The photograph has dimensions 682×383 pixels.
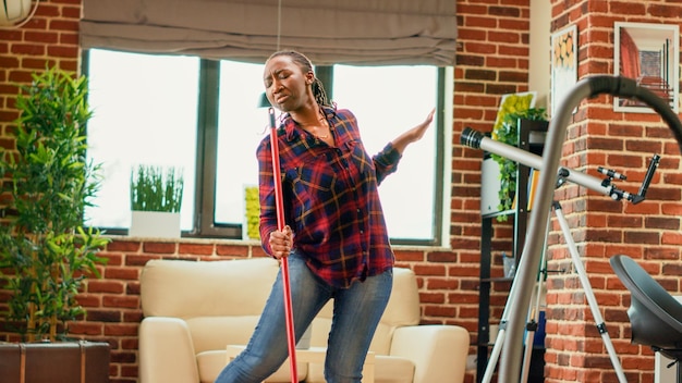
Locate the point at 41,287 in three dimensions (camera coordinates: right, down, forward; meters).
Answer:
(-1.43, 0.46, 4.76)

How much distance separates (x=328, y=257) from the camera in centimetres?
262

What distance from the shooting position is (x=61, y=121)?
4.86m

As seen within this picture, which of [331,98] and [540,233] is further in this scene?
[331,98]

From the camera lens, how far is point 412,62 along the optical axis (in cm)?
566

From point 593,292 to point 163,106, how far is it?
2.57 m

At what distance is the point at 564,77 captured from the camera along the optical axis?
4.95 meters

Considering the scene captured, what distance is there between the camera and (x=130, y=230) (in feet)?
17.4

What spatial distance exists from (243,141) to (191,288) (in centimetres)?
105

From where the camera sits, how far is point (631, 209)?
461cm

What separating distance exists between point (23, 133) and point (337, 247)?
9.04 ft

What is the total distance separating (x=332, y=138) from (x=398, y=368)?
2112mm

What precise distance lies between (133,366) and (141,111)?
1.41 meters

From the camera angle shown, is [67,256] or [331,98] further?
[331,98]

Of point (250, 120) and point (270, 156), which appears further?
point (250, 120)

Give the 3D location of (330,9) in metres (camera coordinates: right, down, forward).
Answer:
(-0.06, -1.03, 5.59)

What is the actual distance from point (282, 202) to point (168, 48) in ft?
9.96

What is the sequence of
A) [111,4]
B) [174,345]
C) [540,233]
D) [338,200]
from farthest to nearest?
1. [111,4]
2. [174,345]
3. [338,200]
4. [540,233]

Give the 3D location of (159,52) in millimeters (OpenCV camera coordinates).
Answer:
(-990, -758, 5430)

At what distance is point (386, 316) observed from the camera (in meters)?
5.14

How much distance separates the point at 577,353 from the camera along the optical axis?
455 centimetres

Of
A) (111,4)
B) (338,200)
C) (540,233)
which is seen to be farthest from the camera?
(111,4)

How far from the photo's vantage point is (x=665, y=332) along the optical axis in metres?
3.45
